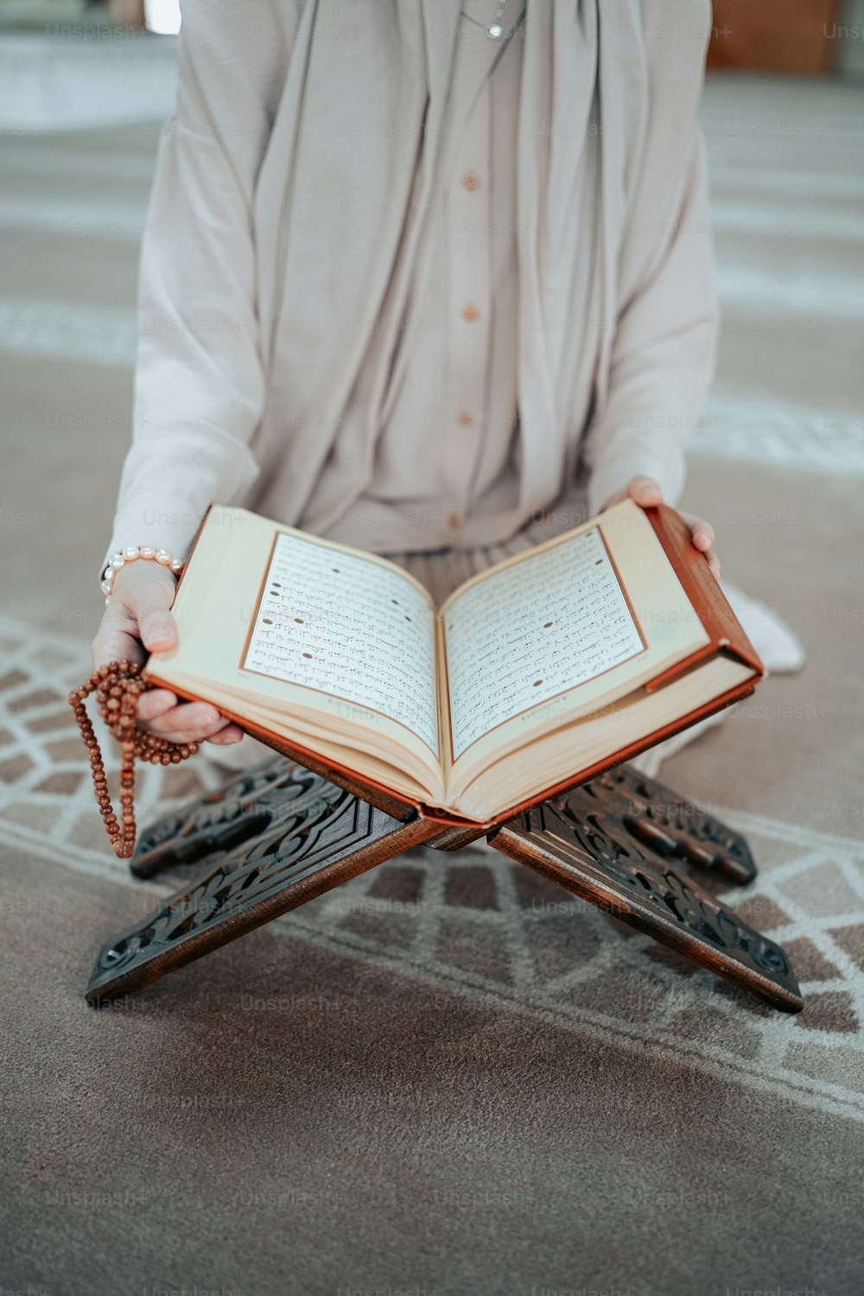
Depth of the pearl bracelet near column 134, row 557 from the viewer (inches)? The pearl bracelet near column 134, row 557 sits about 36.7 inches away.
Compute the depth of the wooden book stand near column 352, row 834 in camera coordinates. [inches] It's about 36.6 inches away.
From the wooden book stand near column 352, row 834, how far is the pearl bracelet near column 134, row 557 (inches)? About 7.8 inches.
